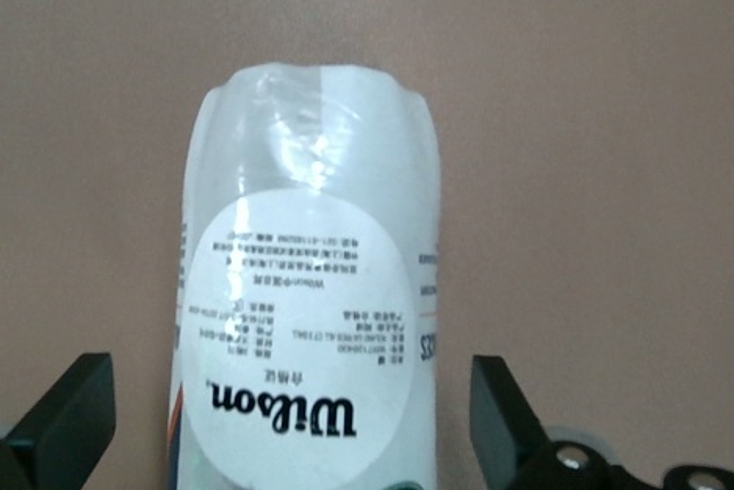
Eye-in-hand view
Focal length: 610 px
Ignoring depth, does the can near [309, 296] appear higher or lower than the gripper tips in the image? higher
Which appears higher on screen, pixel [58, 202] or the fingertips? pixel [58, 202]
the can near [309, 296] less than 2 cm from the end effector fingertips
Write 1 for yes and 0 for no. 0
